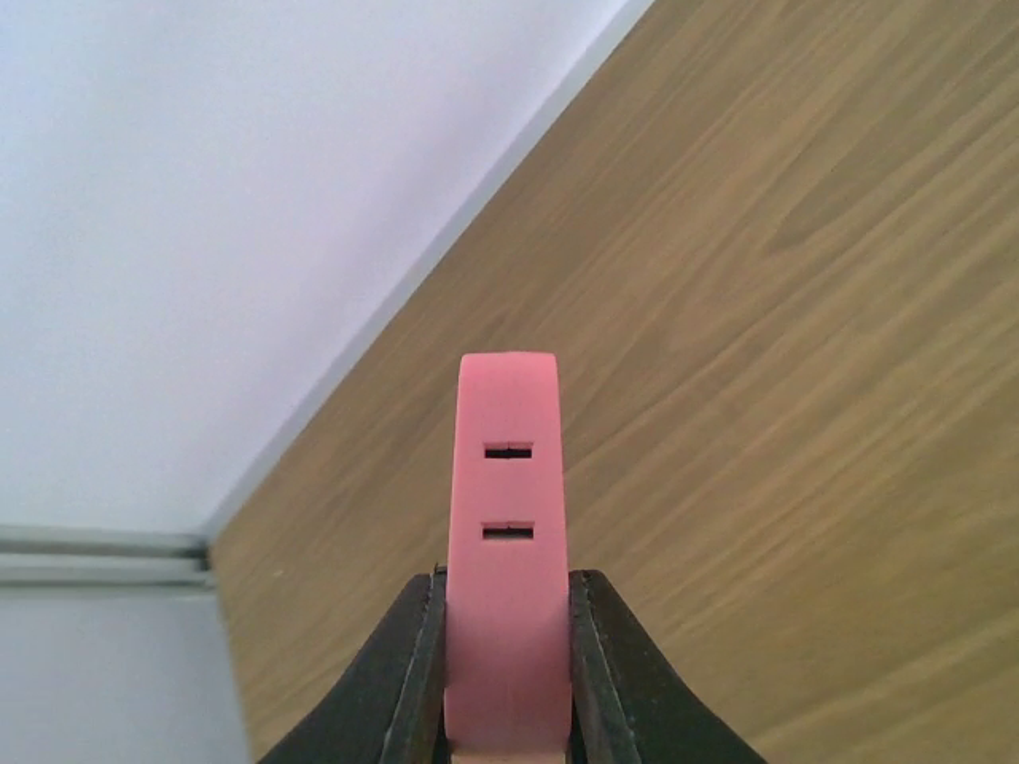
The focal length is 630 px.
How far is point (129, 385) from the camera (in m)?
0.31
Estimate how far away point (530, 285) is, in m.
0.27
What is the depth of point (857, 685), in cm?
16.1
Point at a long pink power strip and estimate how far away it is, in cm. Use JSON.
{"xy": [507, 589], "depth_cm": 8.2}
